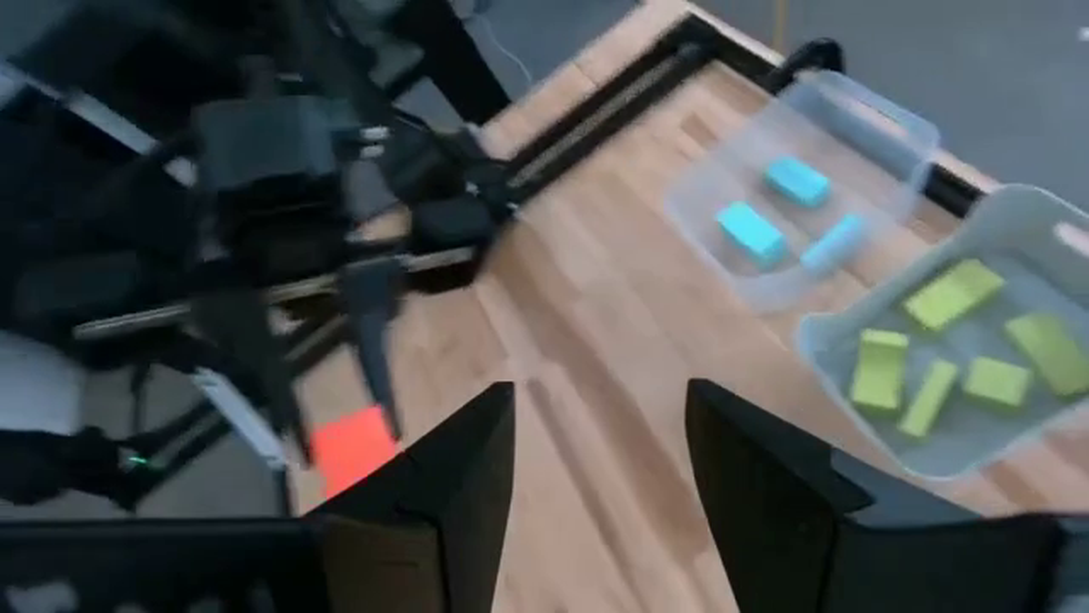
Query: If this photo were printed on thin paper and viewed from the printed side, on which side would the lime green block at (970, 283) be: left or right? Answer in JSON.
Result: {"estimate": "right"}
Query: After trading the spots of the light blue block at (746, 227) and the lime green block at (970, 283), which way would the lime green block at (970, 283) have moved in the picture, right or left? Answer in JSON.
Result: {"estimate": "left"}
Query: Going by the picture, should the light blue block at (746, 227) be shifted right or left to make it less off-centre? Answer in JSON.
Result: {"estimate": "left"}
